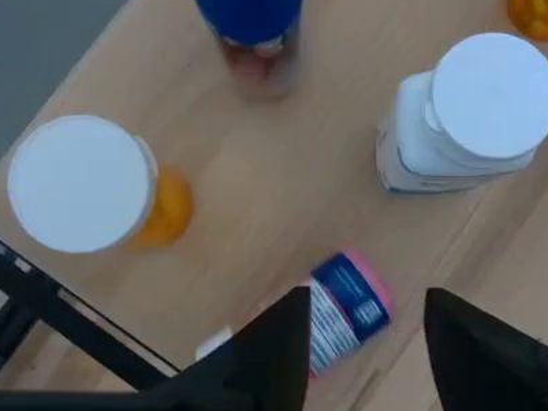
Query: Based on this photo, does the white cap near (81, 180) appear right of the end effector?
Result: No
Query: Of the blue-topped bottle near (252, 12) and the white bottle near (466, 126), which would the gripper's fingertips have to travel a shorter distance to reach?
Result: The white bottle
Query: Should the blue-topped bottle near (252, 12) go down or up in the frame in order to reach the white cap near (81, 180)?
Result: Down
